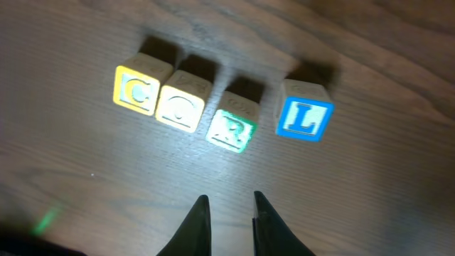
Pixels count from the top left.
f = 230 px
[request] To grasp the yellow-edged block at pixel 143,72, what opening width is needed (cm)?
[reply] 3.0 cm
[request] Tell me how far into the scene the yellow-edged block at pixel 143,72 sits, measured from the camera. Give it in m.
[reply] 0.150 m
